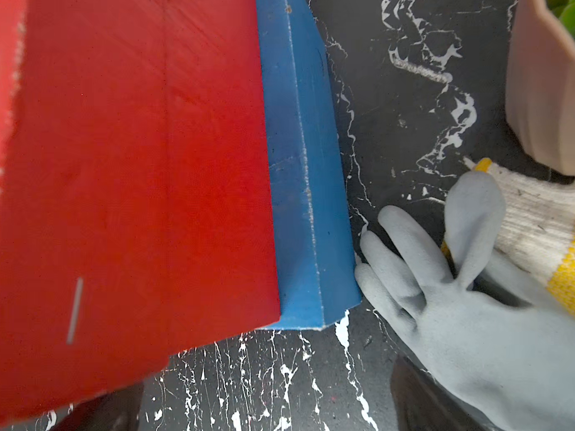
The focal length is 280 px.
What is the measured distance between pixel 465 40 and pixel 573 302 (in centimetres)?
19.9

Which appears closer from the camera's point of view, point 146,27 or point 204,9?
point 146,27

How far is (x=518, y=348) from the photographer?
0.172 metres

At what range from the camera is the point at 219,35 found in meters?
0.133

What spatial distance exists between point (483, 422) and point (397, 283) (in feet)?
0.326

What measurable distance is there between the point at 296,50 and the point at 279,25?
1.8 centimetres

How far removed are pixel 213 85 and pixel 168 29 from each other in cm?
2.7

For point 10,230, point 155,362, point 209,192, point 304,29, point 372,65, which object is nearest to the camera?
point 10,230

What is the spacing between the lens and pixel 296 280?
145 mm

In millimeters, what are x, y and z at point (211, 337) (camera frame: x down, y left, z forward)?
(40, 27, 97)

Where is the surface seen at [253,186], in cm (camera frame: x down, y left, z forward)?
(-1.4, 1.8, 14.0)

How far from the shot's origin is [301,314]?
141mm

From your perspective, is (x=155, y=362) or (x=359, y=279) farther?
(x=359, y=279)

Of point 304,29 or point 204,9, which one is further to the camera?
point 304,29

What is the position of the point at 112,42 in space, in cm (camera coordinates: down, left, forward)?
(-4.6, 5.0, 7.6)

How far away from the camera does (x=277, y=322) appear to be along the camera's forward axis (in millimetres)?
145

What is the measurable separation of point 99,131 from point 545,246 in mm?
245

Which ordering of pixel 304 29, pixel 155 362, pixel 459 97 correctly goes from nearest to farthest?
pixel 155 362, pixel 304 29, pixel 459 97

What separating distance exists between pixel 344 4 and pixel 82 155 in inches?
12.93

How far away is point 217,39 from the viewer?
0.429ft

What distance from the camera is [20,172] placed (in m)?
0.052

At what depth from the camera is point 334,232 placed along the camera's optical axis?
18.9 centimetres

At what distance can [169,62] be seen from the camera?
3.80 inches
